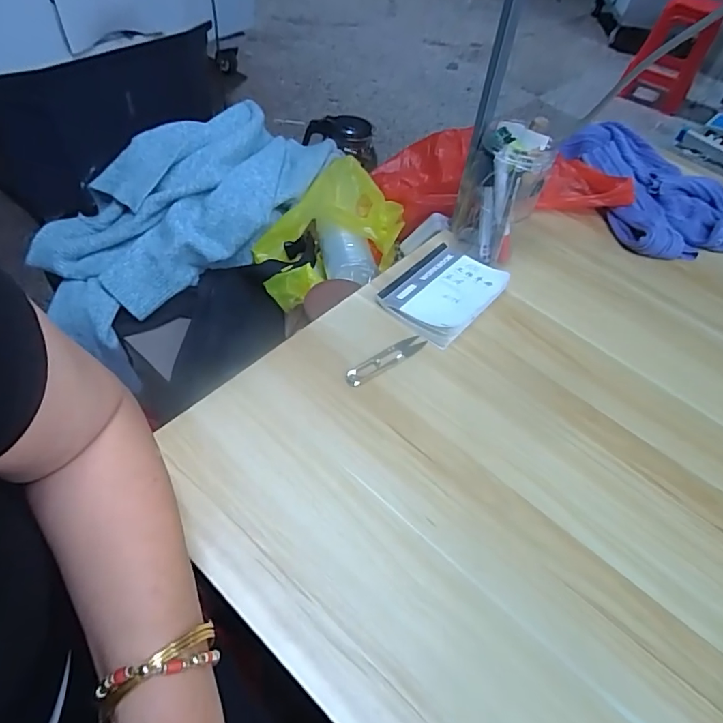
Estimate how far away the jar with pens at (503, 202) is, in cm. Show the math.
Endpoints: (531, 128), (467, 252)
True size ≈ 16.6 cm
Apparent size = √((531 - 467)² + (252 - 128)²) = 140 px
Focal length ≈ 480 px
Distance from the camera = focal length × true size / apparent size = 480 × 16.6 / 140 = 56.9 cm
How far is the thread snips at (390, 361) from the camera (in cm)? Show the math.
Endpoints: (347, 382), (422, 339)
True size ≈ 9.2 cm
Apparent size = √((422 - 347)² + (382 - 339)²) = 86 px
Distance from the camera = focal length × true size / apparent size = 480 × 9.2 / 86 = 51.3 cm
